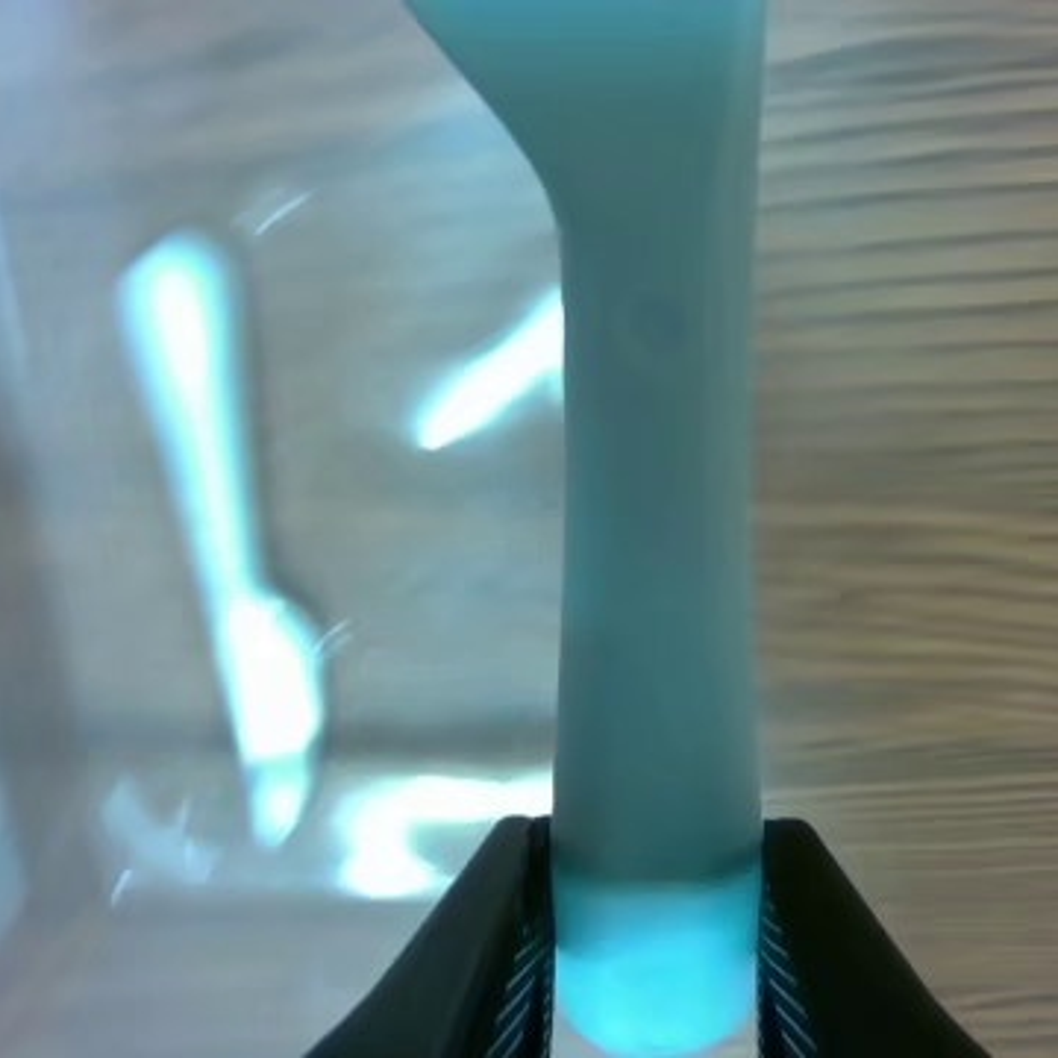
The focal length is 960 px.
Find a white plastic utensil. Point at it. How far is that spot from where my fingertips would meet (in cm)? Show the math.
Where the fingertips would meet: pixel (641, 875), depth ≈ 9.5 cm
White plastic utensil: pixel (177, 298), depth ≈ 25.2 cm
Ahead = object depth - fingertip depth = 25.2 - 9.5 = 15.7 cm
Right of the fingertips ≈ -12.4 cm
Down from the fingertips ≈ -9.5 cm
Total distance = sqrt(ahead^2 + right^2 + down^2) = sqrt(15.7^2 + (-12.4)^2 + (-9.5)^2) = 22.1 cm
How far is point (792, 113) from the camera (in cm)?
23.7
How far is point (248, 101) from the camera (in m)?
0.239
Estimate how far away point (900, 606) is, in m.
0.273
